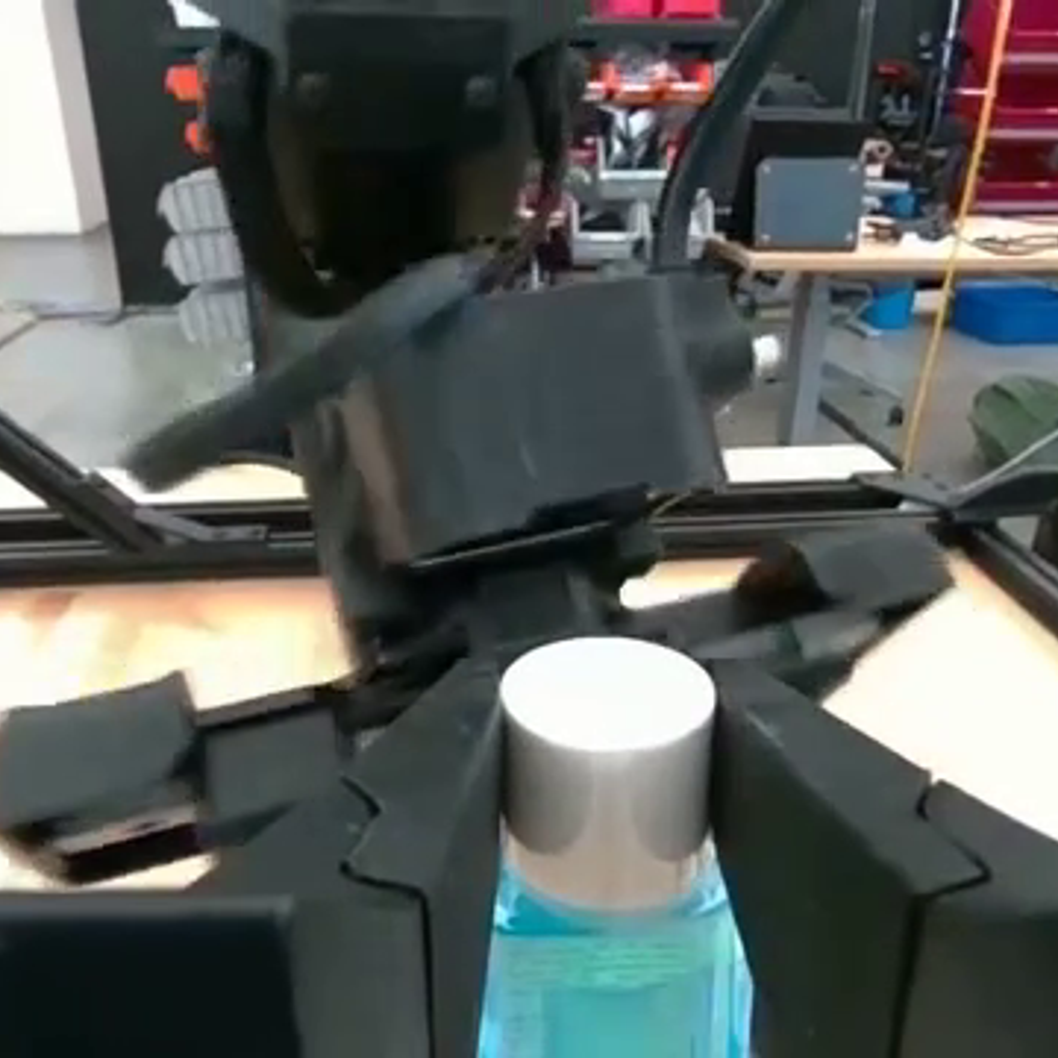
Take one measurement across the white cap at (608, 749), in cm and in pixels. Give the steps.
Real span ≈ 2.8 cm
Edges: (608, 639), (608, 909)
Apparent span = 909 − 639 = 270 px
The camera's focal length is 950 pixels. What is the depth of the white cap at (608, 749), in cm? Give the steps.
Distance = focal length × real span / apparent span = 950 × 2.8 / 270 = 9.9 cm
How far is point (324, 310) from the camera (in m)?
0.186
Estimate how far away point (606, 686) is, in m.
0.100
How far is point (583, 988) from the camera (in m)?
0.102
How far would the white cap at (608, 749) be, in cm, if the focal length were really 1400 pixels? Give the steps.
Distance = focal length × real span / apparent span = 1400 × 2.8 / 270 = 14.5 cm
